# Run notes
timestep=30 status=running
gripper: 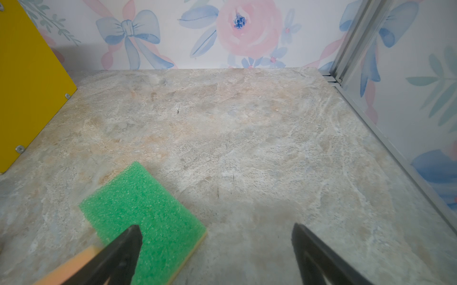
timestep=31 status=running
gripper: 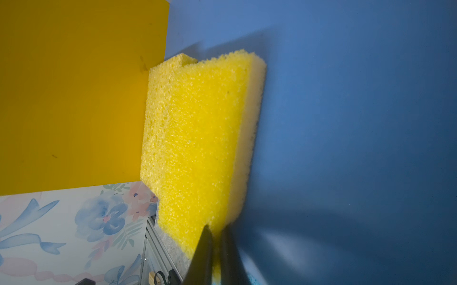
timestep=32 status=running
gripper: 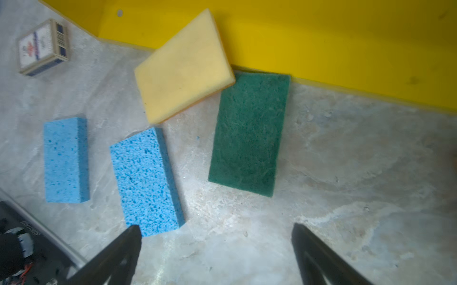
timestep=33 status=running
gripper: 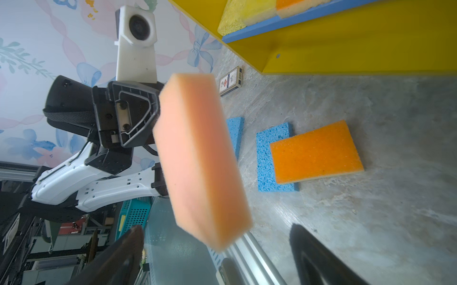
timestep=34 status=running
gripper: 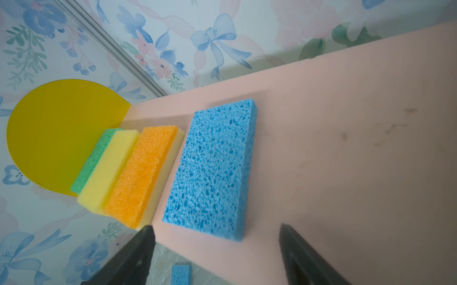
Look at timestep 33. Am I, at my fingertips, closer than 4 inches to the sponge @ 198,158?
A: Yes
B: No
A: Yes
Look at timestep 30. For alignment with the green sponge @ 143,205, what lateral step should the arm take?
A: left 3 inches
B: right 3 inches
A: left 3 inches
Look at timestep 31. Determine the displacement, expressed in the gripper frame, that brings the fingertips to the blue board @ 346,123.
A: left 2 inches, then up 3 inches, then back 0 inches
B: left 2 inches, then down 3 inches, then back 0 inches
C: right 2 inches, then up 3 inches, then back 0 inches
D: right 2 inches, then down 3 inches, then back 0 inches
C: right 2 inches, then up 3 inches, then back 0 inches
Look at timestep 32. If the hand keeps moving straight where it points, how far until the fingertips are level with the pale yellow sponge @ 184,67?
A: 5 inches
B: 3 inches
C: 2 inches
A: 5 inches
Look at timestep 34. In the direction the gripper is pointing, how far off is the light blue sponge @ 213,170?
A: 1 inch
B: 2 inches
B: 2 inches
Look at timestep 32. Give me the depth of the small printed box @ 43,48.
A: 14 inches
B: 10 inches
B: 10 inches
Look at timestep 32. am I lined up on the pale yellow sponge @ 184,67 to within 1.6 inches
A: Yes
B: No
B: No
